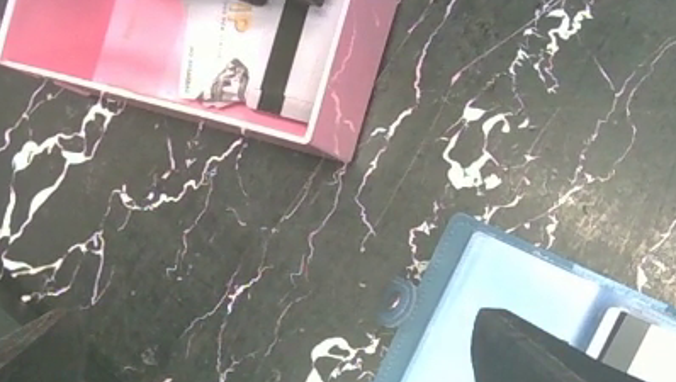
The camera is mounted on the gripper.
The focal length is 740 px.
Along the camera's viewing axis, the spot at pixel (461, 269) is 13 inches out.
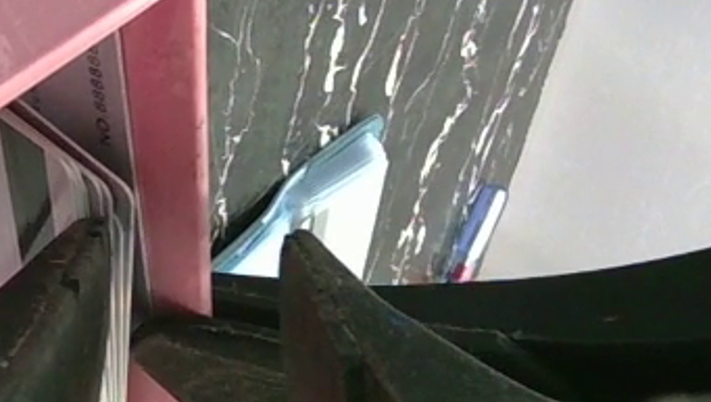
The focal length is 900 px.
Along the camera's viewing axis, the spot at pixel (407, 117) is 19 inches out.
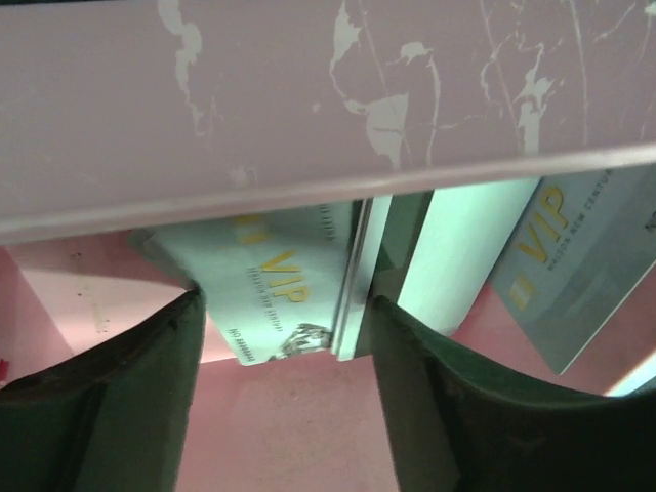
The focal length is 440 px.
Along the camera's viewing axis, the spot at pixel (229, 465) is 6 inches out.
